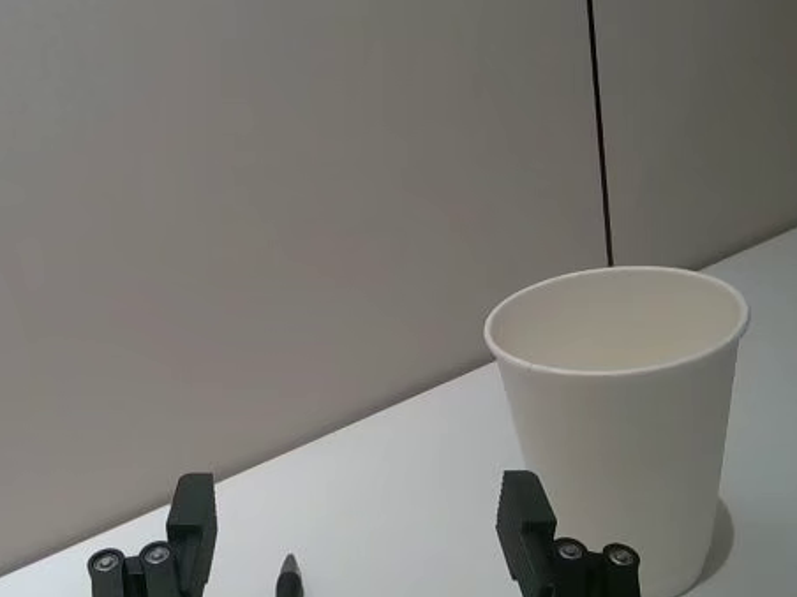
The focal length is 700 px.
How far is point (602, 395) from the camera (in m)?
0.22
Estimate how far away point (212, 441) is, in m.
0.42
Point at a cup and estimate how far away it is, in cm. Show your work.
Pixel: (646, 444)
Endpoints: (511, 410), (723, 446)
Size in the image = √((723 - 511)² + (446 - 410)²) = 215 px
Actual size ≈ 7.4 cm
Distance from the camera = focal length · actual size / size in the image = 700 · 7.4 / 215 = 24.1 cm
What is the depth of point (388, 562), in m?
0.33
